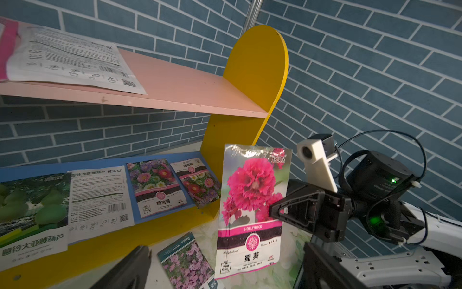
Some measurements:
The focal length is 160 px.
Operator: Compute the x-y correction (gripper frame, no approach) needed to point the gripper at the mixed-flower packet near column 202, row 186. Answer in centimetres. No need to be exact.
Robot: Shift 7 centimetres to the left and 22 centimetres down.
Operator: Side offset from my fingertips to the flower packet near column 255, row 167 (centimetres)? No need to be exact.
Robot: From here, 4 centimetres to the right.
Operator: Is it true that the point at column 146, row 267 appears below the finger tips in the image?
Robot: Yes.
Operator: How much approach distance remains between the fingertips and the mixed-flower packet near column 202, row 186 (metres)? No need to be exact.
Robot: Something like 0.34 metres.
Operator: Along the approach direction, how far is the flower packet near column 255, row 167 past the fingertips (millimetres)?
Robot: 130 millimetres along the approach axis.
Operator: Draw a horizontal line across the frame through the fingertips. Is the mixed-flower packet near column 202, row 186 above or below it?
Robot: The mixed-flower packet near column 202, row 186 appears above the fingertips in the frame.
